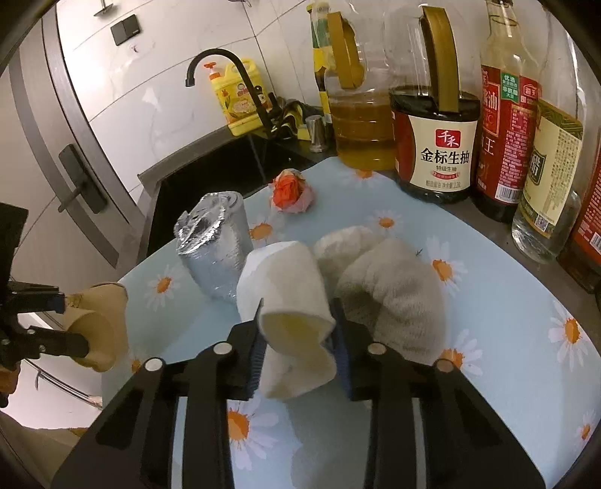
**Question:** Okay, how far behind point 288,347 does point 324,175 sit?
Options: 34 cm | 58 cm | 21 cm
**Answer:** 21 cm

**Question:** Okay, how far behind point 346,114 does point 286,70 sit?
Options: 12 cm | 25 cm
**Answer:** 25 cm

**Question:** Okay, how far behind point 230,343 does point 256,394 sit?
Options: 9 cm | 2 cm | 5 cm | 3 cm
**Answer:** 5 cm

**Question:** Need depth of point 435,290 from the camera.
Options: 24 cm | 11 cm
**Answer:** 11 cm

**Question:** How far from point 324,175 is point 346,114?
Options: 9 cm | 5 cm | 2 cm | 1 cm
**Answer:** 9 cm

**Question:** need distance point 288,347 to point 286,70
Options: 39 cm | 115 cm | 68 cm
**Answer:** 68 cm

